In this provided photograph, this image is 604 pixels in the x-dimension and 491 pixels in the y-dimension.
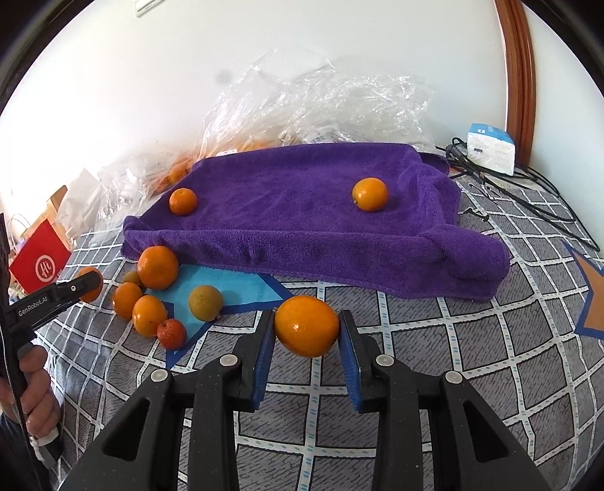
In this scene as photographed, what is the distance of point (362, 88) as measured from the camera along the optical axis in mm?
298

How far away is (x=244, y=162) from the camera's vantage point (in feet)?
1.110

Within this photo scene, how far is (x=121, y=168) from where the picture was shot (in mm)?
360

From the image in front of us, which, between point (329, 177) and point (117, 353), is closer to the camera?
point (117, 353)

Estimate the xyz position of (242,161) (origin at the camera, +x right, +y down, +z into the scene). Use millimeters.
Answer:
(-101, -153, 339)

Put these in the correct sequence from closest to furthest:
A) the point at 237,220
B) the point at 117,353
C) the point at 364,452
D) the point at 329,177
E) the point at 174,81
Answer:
the point at 364,452
the point at 117,353
the point at 237,220
the point at 329,177
the point at 174,81

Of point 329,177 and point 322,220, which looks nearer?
point 322,220

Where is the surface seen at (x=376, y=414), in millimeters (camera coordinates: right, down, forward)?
(37, 83, 98)

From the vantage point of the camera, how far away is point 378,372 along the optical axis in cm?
7.2

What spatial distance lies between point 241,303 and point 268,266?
0.119 ft

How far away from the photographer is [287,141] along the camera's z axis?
345mm

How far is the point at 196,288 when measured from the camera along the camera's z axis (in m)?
0.160

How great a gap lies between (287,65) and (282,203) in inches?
12.63

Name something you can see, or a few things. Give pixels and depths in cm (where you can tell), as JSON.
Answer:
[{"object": "small red fruit", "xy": [172, 332], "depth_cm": 13.8}, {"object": "purple towel", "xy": [302, 212], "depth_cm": 23.7}, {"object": "white box", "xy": [491, 147], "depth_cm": 25.2}, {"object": "greenish fruit", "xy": [205, 302], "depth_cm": 15.3}, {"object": "red bag", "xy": [40, 263]}]

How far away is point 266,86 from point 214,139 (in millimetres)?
145

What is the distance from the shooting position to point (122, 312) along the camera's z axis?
0.159 m

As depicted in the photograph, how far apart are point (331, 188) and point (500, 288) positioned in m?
0.207

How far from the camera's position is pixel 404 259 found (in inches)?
5.43
